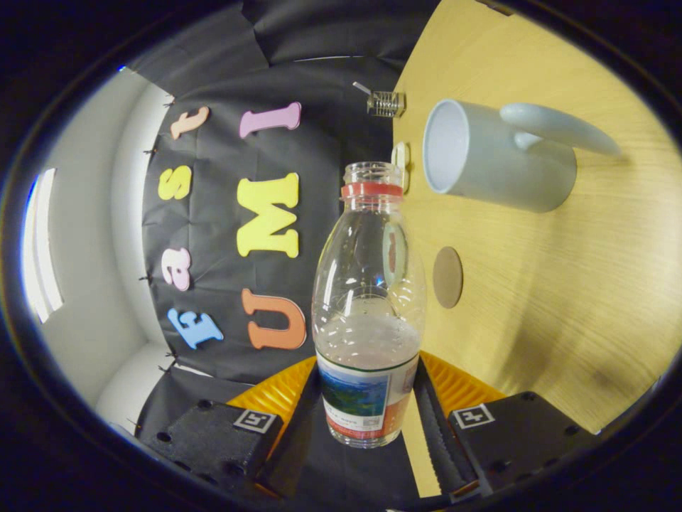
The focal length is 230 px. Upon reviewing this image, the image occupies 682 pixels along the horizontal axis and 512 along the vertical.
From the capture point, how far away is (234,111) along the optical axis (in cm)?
77.6

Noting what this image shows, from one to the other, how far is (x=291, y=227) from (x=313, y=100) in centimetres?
66.1

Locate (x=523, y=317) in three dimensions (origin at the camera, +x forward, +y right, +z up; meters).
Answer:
(0.152, 0.166, -0.065)

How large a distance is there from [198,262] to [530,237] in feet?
3.684

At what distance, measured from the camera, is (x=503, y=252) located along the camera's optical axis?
0.641 ft

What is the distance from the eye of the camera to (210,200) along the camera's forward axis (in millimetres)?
867

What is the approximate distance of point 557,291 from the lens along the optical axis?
4.46 inches

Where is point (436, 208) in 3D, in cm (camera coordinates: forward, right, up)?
(37.5, 16.9, 9.9)

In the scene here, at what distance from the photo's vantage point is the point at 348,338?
0.320 ft

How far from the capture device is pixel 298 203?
85.1 centimetres

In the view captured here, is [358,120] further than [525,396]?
Yes

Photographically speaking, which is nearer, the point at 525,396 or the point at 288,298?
the point at 525,396

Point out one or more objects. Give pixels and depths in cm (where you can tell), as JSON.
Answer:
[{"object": "round brown coaster", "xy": [447, 277], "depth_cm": 32.9}, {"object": "pale grey mug", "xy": [499, 156]}, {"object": "black booth wall", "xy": [222, 142], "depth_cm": 81.5}, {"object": "clear plastic bottle", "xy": [368, 284]}, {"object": "wooden table", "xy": [577, 284]}, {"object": "white wall", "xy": [87, 284]}]

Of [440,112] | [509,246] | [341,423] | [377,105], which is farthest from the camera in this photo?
[377,105]

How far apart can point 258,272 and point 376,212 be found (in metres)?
0.874

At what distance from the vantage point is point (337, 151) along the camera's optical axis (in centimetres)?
81.4

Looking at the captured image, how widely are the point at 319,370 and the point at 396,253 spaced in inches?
3.41

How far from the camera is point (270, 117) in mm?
783
